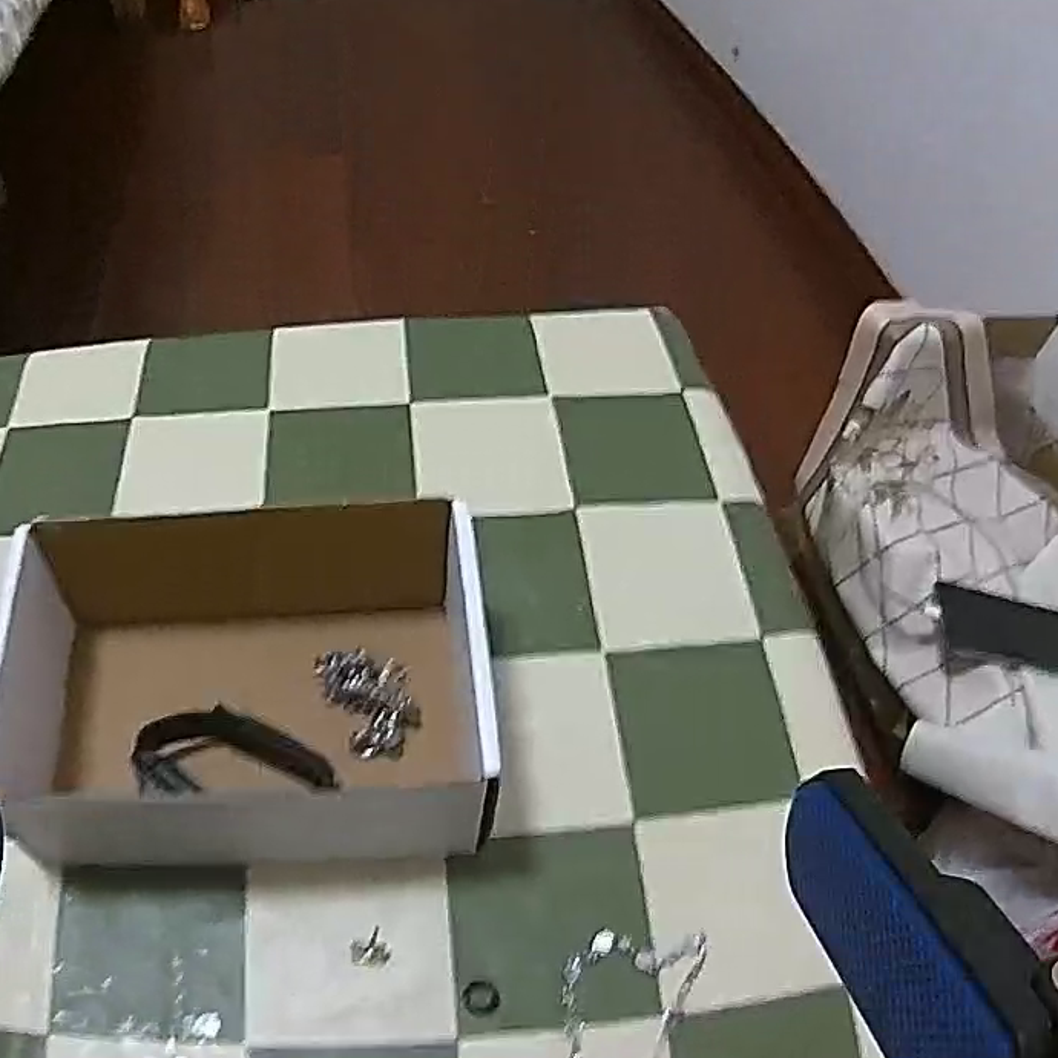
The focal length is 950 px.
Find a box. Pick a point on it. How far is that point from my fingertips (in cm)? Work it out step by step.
Where the fingertips would meet: at (400, 764), depth ≈ 12.9 cm
Box: at (121, 627), depth ≈ 41.0 cm
Ahead = object depth - fingertip depth = 41.0 - 12.9 = 28.1 cm
Right of the fingertips ≈ -12.2 cm
Down from the fingertips ≈ 1.9 cm
Distance = √(ahead² + right² + down²) = √(28.1² + (-12.2)² + 1.9²) = 30.7 cm
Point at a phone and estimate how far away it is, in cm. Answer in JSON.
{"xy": [982, 627], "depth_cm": 65.9}
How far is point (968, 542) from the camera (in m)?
0.730
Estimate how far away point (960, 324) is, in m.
0.733
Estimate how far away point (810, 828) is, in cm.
9.9
